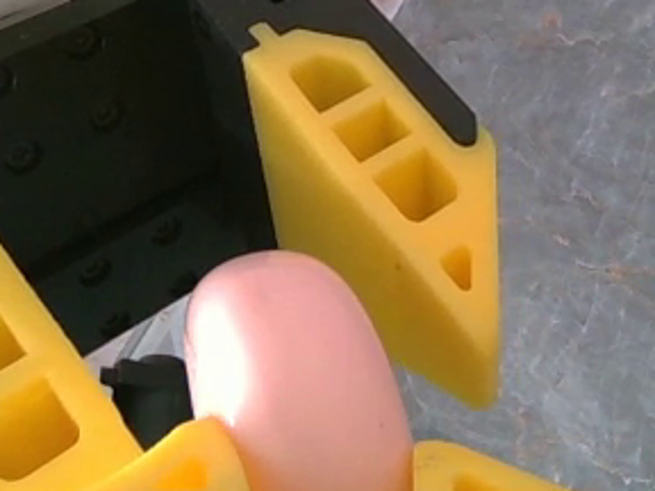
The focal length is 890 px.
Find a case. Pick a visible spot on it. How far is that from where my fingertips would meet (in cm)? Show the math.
Where the fingertips would meet: pixel (347, 483), depth: about 9.3 cm
Case: pixel (292, 408), depth: about 8.6 cm
Forward = object depth - fingertip depth = 8.6 - 9.3 = -0.7 cm
Right of the fingertips: about -0.5 cm
Down from the fingertips: about -1.0 cm
Straight-line distance = sqrt(forward^2 + right^2 + down^2) = sqrt((-0.7)^2 + (-0.5)^2 + (-1.0)^2) = 1.3 cm
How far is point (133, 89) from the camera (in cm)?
15.6
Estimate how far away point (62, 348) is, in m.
0.110
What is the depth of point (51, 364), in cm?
10.8
